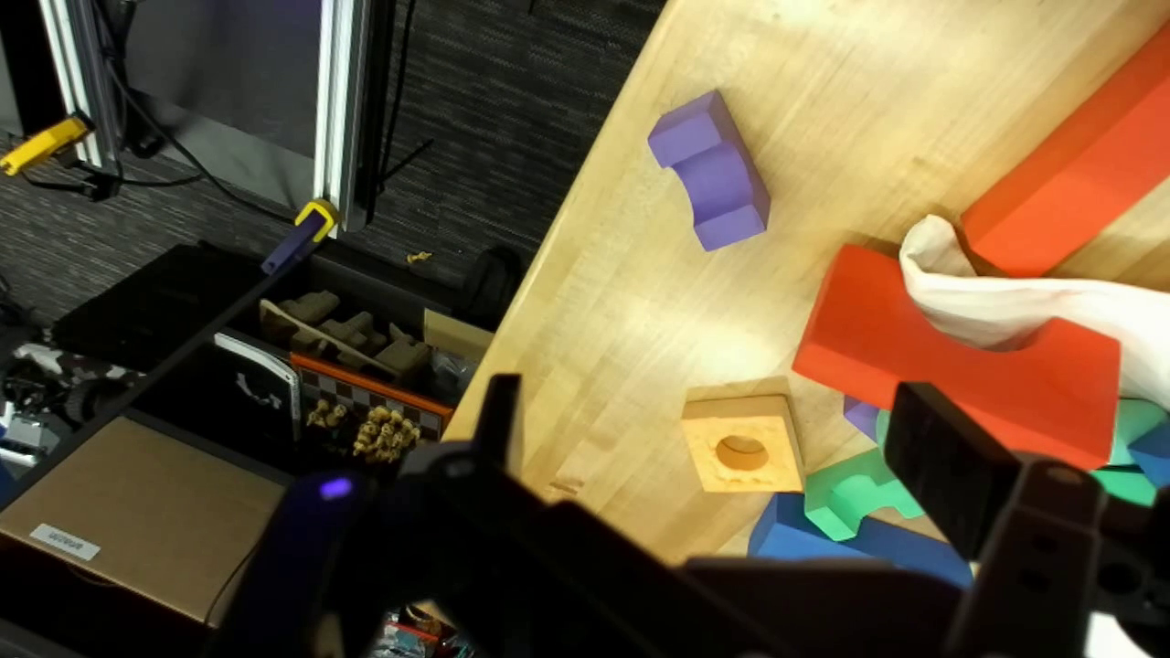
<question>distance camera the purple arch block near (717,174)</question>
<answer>That's 380 mm.</answer>
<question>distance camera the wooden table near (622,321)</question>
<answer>That's 489 mm.</answer>
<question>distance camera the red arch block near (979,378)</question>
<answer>That's 349 mm.</answer>
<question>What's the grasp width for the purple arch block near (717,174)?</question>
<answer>Maybe 40 mm.</answer>
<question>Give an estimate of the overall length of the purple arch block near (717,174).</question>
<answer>81 mm, roughly.</answer>
